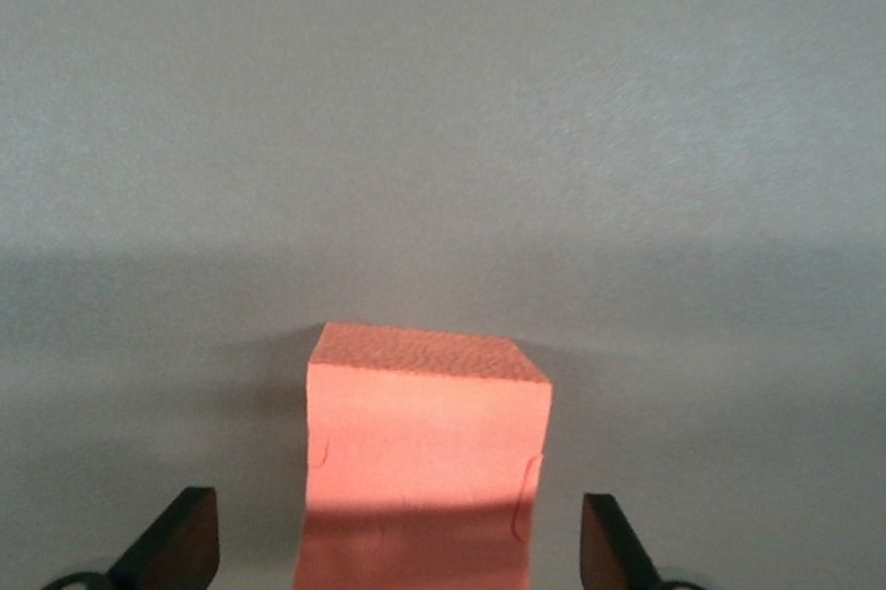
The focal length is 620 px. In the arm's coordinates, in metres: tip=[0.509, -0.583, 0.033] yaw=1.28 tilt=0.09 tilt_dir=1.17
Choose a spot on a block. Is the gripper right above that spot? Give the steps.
Block: at (422, 471)
Spot straight below the gripper: (400, 527)
Gap right in the picture ≈ 0.005 m
Gap up in the picture ≈ 0.025 m
Picture right, in the arm's axes = (cos(yaw), sin(yaw)) = (cos(1.28), sin(1.28)) = (0.287, 0.958)
Picture up, in the arm's axes = (-sin(yaw), cos(yaw)) = (-0.958, 0.287)
Move = gap right * picture right + gap up * picture up = 0.005 * (0.287, 0.958) + 0.025 * (-0.958, 0.287) = (-0.023, 0.012) m
Goal = tip + move = (0.509, -0.583) + (-0.023, 0.012) = (0.486, -0.571) m
Length of the move = sqrt((-0.023)^2 + 0.012^2) = 0.026 m
Lined up (within 0.02 m)? 0.026 >= 0.02, so no
